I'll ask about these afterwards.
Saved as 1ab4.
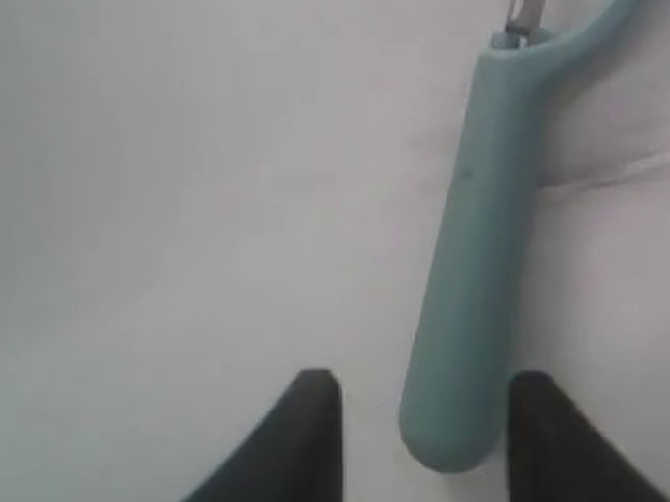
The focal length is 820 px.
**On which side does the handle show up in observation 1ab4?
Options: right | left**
right

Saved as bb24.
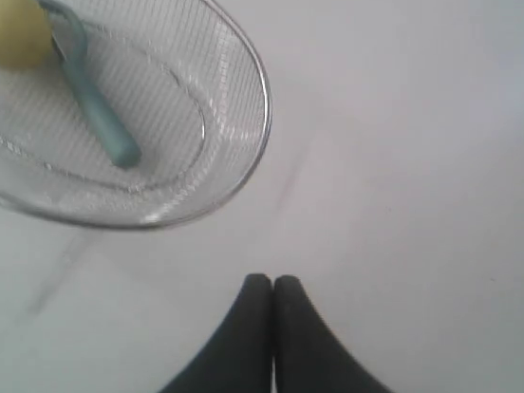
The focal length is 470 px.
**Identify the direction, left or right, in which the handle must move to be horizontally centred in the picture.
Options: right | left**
right

